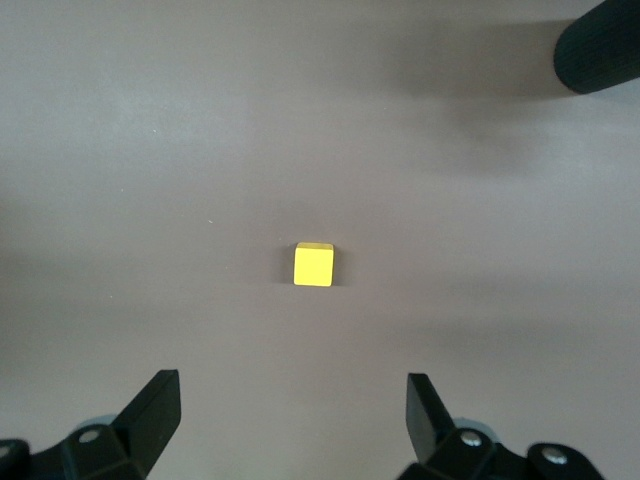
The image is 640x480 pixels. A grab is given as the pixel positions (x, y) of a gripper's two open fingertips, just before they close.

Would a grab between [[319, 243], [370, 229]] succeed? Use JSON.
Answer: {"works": false, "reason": "finger_hits_object"}

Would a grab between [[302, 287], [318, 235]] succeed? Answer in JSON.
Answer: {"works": true}

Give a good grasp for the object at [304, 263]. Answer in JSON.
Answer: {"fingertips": [[289, 261], [340, 262]]}

